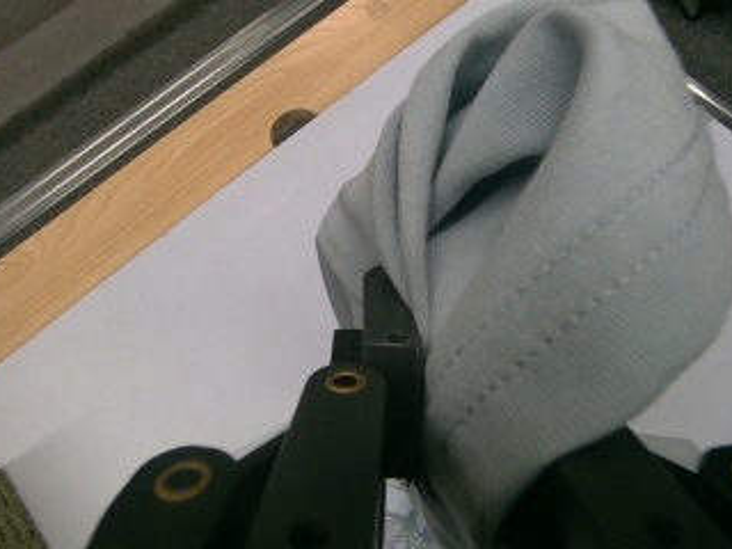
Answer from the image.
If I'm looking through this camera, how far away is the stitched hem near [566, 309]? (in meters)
Approx. 0.062 meters
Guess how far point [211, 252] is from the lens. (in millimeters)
Approx. 399 millimeters
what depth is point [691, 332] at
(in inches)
Approx. 2.4 inches
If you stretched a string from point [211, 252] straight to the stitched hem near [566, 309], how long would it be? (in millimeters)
Approx. 369 millimeters
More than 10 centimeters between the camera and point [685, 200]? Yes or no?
No
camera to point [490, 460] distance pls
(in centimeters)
Approx. 6.8 centimeters
